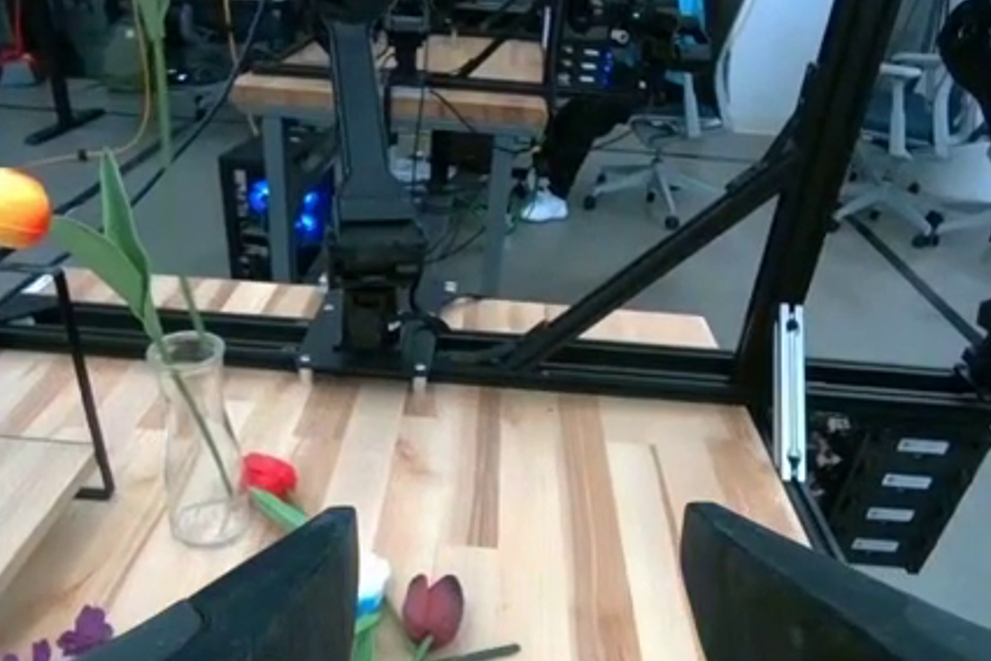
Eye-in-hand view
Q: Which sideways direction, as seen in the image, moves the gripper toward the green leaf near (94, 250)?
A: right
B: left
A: B: left
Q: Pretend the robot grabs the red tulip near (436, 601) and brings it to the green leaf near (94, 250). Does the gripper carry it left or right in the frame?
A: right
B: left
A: B: left
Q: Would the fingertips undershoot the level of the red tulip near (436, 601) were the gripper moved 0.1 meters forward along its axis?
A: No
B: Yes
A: B: Yes
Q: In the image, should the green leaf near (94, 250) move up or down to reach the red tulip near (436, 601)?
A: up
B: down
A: B: down
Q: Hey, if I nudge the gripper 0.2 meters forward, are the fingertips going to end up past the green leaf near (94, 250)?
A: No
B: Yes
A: A: No
